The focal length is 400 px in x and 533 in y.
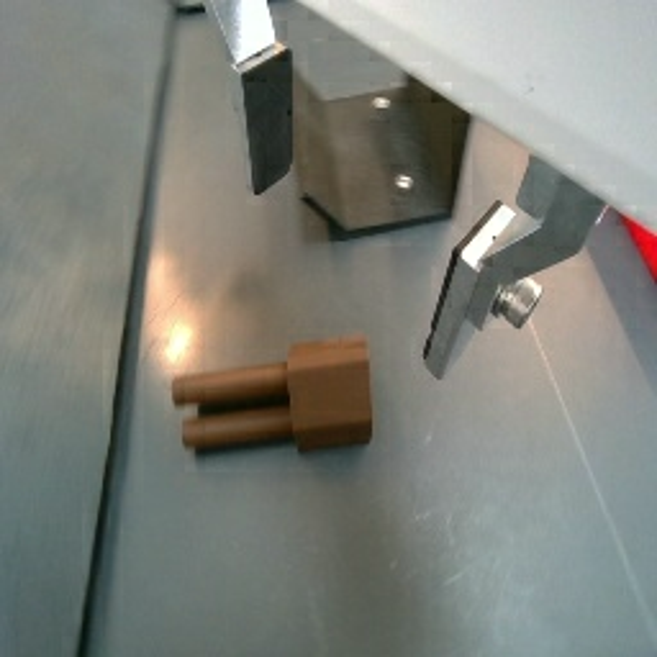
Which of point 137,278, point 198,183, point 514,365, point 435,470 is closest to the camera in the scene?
point 435,470

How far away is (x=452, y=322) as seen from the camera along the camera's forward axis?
115 millimetres

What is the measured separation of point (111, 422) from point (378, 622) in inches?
6.32

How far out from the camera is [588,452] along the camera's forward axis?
206 mm

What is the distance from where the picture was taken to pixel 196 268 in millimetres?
281

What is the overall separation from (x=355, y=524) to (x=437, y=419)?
0.062 meters

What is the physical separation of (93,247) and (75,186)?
0.038m

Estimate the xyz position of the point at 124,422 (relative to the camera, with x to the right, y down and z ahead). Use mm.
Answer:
(-115, 40, 233)

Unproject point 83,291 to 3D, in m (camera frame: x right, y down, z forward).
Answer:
(-0.143, -0.018, 0.241)

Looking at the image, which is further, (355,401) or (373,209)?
(373,209)

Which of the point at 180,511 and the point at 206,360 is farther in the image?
the point at 206,360

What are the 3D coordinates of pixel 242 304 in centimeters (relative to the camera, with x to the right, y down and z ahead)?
(-5.1, -1.3, 26.4)

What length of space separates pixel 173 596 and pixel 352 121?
0.280 metres

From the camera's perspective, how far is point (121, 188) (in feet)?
0.960

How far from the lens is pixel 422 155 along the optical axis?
0.996ft

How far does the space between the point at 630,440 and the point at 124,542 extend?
26.4 cm

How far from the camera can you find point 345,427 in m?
0.203

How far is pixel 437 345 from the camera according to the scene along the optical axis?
125 millimetres

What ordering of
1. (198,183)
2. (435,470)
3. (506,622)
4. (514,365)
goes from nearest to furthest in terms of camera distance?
(506,622) → (435,470) → (514,365) → (198,183)

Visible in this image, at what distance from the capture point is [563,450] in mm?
208

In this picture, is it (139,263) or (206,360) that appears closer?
(206,360)

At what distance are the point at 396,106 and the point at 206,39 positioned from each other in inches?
8.72

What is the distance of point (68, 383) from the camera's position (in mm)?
215
